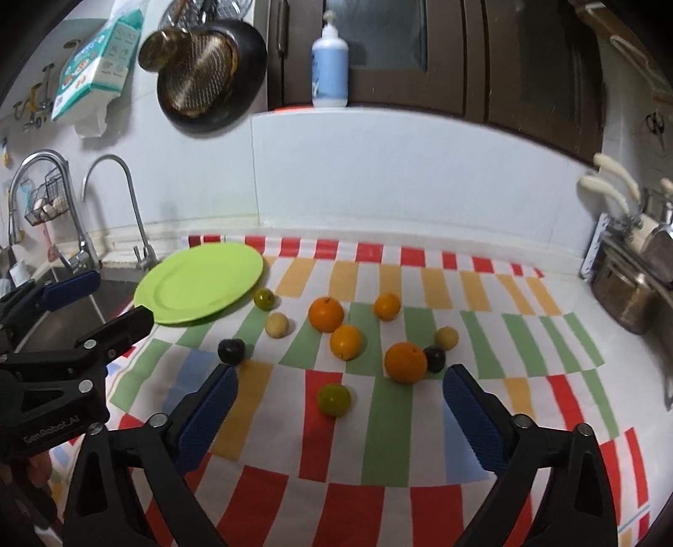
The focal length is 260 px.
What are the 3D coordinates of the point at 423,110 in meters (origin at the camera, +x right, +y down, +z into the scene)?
(0.148, -0.319, 0.366)

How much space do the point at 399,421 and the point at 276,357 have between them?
5.47 inches

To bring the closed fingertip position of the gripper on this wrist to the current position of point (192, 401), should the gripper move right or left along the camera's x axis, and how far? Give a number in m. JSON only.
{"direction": "left", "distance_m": 0.054}

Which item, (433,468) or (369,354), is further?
(369,354)

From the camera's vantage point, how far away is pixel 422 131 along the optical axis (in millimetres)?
336

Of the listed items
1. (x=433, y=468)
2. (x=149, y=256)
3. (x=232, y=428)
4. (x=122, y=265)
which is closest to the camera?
(x=433, y=468)

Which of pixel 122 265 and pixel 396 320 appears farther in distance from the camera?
pixel 122 265

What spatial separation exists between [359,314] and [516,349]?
20.7cm

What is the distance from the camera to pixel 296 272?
15.67 inches

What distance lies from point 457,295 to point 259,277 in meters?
0.287

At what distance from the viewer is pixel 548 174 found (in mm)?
330

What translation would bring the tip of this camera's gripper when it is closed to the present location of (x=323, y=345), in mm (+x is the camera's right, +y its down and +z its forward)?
(-20, 24, 147)

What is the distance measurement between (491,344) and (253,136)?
470mm

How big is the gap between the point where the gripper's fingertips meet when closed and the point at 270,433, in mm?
120

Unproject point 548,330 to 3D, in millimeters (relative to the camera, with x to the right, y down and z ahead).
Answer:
(301, 59, 284)

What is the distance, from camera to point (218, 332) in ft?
0.936

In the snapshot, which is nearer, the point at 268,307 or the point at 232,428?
the point at 232,428

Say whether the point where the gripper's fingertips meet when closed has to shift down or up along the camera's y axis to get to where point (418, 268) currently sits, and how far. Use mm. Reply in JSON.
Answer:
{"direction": "up", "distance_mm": 71}

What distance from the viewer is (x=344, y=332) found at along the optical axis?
0.256m

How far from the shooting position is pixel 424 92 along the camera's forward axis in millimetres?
346

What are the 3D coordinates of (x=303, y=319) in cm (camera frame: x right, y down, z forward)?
(-4.5, 3.6, 31.0)

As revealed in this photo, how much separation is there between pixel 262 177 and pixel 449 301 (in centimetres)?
36.2

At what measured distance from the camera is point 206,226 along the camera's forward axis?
0.458 meters

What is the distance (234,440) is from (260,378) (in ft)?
0.233

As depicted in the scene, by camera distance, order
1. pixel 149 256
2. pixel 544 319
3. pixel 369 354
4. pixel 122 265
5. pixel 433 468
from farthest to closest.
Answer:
1. pixel 122 265
2. pixel 149 256
3. pixel 544 319
4. pixel 369 354
5. pixel 433 468

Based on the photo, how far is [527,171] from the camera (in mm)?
338

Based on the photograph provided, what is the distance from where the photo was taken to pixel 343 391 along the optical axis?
0.205m
